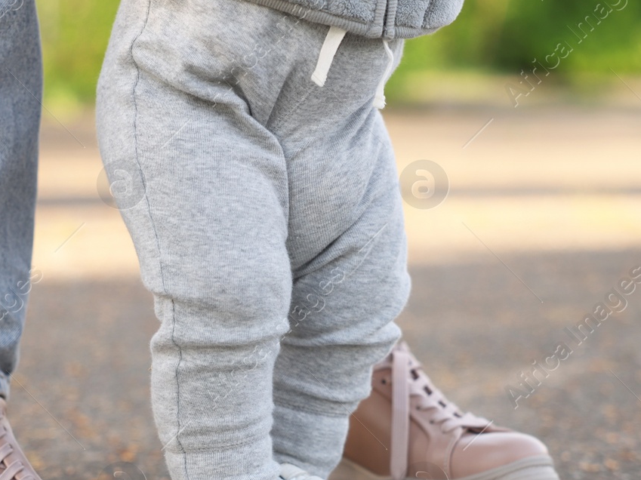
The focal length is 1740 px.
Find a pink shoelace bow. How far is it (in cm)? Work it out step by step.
Pixel: (424, 402)
Edge pixels: (400, 342), (406, 476)
Apparent size = √((406 - 400)² + (476 - 342)²) = 134 px
Real size ≈ 12.1 cm
Distance = focal length × real size / apparent size = 1740 × 12.1 / 134 = 157.1 cm
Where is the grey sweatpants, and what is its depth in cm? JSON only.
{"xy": [252, 229], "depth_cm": 130.9}
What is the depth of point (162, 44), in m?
1.317
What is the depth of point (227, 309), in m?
1.295
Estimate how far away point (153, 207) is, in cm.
131.4
